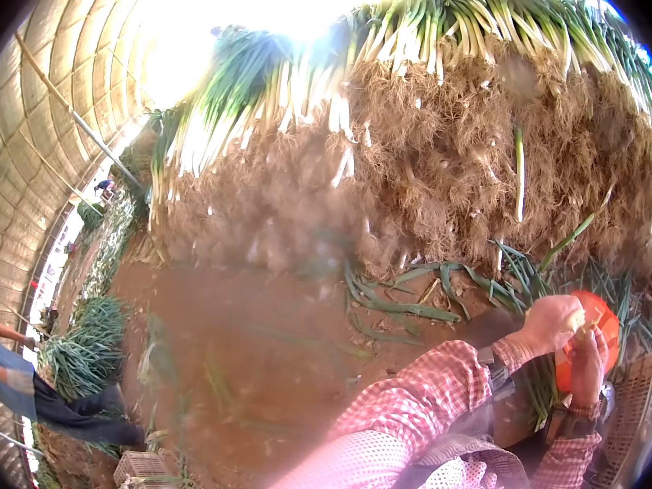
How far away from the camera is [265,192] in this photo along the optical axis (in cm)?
87.0

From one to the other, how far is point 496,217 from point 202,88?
1.253 m

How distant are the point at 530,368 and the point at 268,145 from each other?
3.607 ft

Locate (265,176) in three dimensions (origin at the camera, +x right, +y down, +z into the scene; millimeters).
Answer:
(-211, -242, 846)

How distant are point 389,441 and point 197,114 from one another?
1221mm

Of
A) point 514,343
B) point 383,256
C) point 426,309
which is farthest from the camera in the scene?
point 383,256

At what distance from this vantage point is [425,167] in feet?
2.252

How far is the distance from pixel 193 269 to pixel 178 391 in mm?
823

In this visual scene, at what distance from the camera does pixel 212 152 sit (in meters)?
0.957

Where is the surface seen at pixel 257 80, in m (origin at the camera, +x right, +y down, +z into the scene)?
(-0.289, -0.710, 0.879)

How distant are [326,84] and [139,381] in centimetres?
199.6

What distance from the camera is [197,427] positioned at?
0.865m

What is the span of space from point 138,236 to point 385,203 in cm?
318.7

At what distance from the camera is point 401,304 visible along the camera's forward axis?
0.849 metres

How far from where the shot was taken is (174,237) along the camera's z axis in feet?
4.435

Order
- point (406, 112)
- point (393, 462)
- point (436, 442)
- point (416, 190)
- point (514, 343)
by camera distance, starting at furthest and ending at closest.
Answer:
point (416, 190)
point (406, 112)
point (514, 343)
point (436, 442)
point (393, 462)

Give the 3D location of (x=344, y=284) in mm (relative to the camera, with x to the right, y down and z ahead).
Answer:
(74, 156, 967)

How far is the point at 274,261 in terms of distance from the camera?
43.34 inches

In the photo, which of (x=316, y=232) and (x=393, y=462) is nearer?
(x=393, y=462)

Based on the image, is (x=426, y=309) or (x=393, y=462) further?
(x=426, y=309)

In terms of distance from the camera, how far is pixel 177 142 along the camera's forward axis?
1.007 meters

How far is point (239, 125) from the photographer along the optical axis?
0.876 metres

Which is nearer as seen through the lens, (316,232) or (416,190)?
(416,190)
